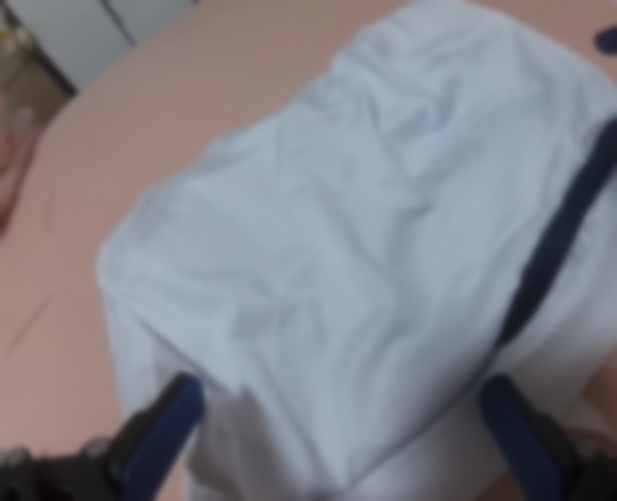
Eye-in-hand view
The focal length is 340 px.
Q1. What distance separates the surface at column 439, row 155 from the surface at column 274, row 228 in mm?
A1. 90 mm

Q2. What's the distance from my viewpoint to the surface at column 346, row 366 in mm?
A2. 125 mm

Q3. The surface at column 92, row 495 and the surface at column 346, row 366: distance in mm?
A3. 101 mm

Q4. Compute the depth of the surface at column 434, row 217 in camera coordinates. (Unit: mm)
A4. 142 mm

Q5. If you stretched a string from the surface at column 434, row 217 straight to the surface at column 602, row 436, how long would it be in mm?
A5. 126 mm

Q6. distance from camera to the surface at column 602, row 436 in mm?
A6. 84 mm

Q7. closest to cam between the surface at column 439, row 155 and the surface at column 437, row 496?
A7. the surface at column 437, row 496

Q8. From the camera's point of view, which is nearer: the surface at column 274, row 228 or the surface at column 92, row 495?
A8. the surface at column 92, row 495

